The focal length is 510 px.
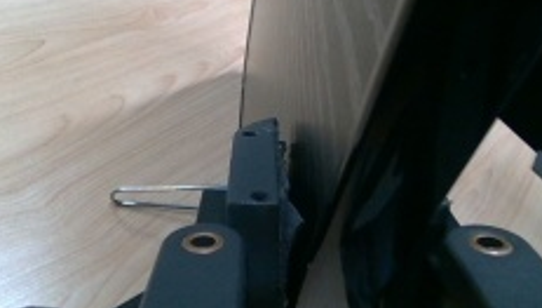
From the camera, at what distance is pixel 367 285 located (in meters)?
0.079

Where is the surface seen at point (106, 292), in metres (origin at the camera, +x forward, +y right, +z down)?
(0.257, -0.084, 0.071)

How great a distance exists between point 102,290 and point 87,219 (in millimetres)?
42

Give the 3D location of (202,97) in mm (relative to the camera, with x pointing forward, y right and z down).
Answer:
(377, -51, -42)

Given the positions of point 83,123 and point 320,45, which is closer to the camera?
point 320,45

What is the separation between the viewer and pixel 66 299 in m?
0.246

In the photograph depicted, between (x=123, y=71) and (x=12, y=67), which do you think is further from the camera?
(x=123, y=71)

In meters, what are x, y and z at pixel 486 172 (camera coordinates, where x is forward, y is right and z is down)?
(0.492, 0.207, 0.018)

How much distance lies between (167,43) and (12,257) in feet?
0.682

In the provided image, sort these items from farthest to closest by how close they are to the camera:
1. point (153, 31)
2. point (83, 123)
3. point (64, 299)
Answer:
1. point (153, 31)
2. point (83, 123)
3. point (64, 299)

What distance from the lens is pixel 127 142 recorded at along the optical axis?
0.321 m

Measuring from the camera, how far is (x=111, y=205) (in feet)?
0.948

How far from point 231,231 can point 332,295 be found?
20 mm

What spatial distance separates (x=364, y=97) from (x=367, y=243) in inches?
0.91

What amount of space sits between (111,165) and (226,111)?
0.344 feet

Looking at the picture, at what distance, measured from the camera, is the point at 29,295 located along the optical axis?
0.785 ft

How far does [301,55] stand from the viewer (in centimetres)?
11.8

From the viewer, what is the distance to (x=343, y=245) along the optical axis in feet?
0.252

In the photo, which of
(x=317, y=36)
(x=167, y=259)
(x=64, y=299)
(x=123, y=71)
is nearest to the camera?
(x=167, y=259)

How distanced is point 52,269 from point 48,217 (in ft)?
0.097

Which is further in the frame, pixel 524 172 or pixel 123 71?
pixel 524 172

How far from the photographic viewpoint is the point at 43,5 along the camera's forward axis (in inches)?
14.20

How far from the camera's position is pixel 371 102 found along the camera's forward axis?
0.061 m
